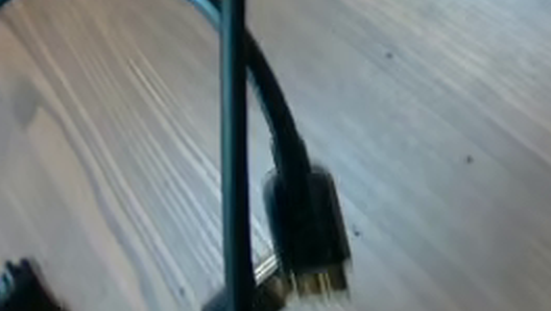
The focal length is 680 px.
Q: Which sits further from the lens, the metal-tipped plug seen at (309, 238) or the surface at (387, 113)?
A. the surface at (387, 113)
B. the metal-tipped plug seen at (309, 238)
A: A
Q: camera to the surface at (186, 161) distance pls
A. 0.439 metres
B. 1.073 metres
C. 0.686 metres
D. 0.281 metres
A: A
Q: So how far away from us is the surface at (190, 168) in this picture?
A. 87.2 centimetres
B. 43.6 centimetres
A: B
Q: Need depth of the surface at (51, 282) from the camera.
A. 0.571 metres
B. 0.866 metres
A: A
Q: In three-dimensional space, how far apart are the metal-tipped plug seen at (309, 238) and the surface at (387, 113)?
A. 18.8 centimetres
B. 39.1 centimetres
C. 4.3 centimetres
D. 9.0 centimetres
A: A
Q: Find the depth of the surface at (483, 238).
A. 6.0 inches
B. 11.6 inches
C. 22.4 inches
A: B
